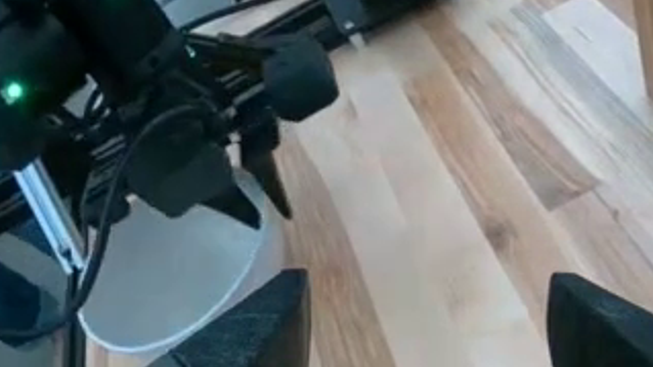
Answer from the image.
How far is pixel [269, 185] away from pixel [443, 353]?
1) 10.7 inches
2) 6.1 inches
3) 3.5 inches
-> 2
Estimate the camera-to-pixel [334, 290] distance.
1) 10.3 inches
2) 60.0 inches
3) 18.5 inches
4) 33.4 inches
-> 3
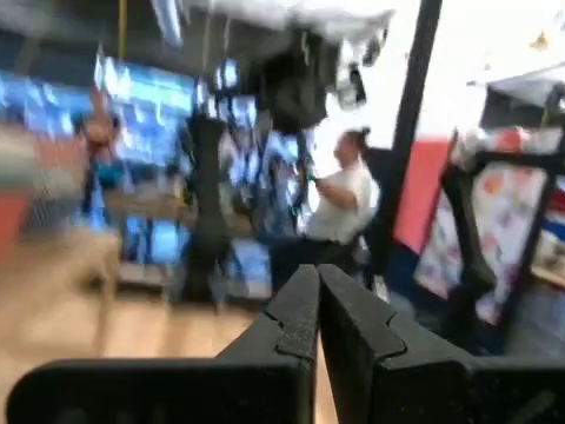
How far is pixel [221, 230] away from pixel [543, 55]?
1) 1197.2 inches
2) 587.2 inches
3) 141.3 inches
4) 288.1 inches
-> 3
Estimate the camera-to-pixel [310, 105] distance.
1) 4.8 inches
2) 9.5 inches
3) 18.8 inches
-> 3
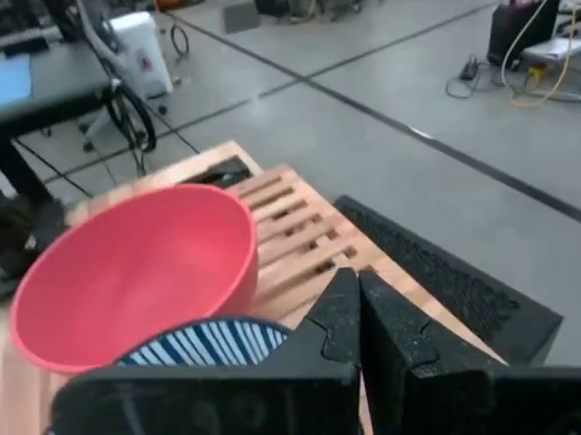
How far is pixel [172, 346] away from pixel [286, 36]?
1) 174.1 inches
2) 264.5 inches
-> 1
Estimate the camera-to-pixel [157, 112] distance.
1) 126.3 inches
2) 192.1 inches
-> 1
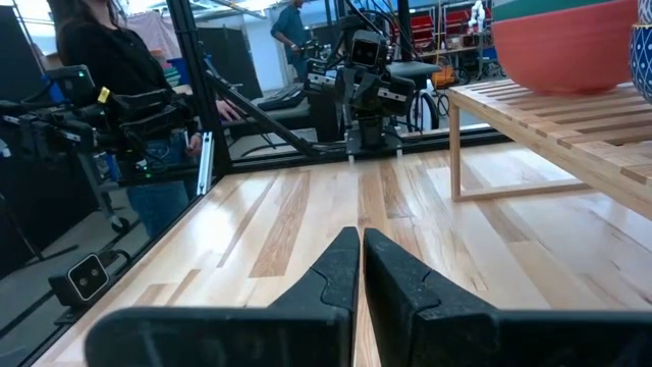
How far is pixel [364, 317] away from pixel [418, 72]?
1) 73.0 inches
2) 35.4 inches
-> 2
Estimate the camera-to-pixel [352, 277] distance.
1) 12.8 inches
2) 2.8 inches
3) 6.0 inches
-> 2
